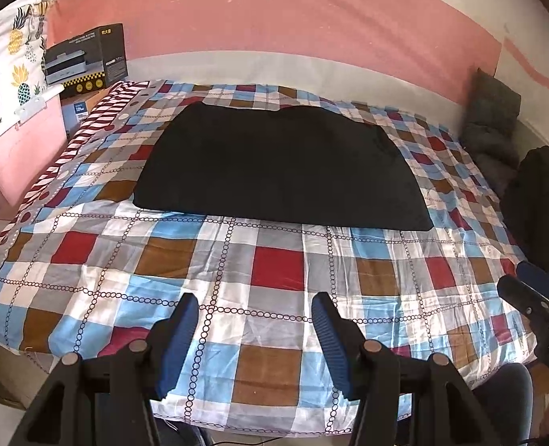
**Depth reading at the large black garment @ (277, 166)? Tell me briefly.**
Looks like 413 mm.

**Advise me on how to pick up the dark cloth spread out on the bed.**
Pinch it gently by an edge or corner and lift slowly, so that the bedspread underneath isn't dragged along.

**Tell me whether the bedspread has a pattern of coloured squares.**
Yes, it is covered in coloured squares.

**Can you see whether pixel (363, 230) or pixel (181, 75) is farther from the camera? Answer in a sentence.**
Pixel (181, 75) lies farther out.

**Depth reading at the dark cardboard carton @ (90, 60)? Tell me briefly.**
Roughly 547 mm.

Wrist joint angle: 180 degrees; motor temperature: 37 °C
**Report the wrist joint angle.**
180 degrees

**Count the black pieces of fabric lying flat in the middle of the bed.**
There is one.

